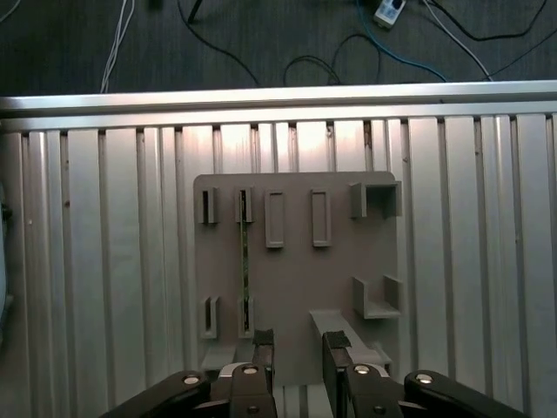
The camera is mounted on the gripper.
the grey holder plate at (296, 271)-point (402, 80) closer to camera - the grey holder plate at (296, 271)
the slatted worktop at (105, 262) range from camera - 355 millimeters
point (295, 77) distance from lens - 1189 millimeters
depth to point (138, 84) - 1174 millimeters
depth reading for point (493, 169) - 366 millimeters
